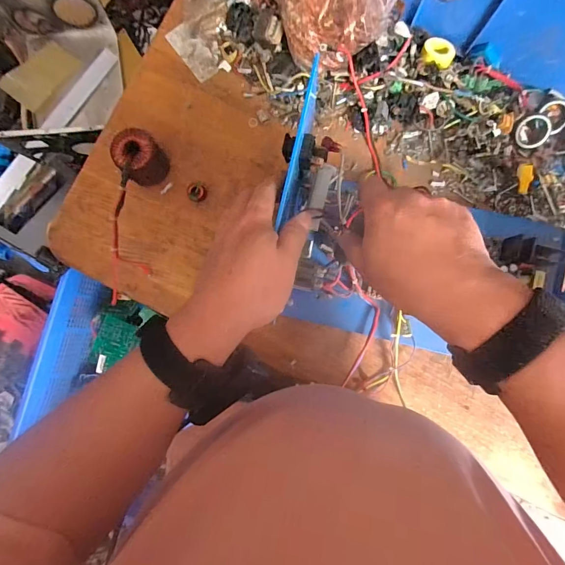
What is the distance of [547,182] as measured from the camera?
0.556 metres

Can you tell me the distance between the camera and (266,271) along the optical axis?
25.2cm

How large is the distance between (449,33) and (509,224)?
0.975ft

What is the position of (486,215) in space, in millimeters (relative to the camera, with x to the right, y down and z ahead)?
(314, -103, 564)

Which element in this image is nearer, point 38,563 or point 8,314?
point 38,563

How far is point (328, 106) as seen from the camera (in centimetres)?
56.9

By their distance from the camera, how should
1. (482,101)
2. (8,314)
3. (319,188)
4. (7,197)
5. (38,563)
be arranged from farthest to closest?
(8,314), (7,197), (482,101), (319,188), (38,563)

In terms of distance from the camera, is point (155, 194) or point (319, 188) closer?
point (319, 188)

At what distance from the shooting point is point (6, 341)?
1207 millimetres

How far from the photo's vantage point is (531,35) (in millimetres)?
481

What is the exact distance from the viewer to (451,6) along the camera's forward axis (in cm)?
50.9

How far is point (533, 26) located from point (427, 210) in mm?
422

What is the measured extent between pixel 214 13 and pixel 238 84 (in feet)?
0.396

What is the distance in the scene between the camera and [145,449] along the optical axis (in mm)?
243

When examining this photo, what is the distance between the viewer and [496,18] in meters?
0.479

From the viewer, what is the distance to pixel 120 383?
244mm

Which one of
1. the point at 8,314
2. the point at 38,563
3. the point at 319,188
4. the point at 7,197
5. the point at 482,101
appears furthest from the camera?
the point at 8,314

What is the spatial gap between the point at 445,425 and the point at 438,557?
0.328 meters

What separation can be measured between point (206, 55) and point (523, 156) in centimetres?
51.9

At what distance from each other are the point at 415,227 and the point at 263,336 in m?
0.336

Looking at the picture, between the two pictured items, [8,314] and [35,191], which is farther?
[8,314]

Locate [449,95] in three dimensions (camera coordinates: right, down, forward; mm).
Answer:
(244, -274, 533)

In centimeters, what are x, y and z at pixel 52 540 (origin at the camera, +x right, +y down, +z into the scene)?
(-13.5, 15.1, 21.4)
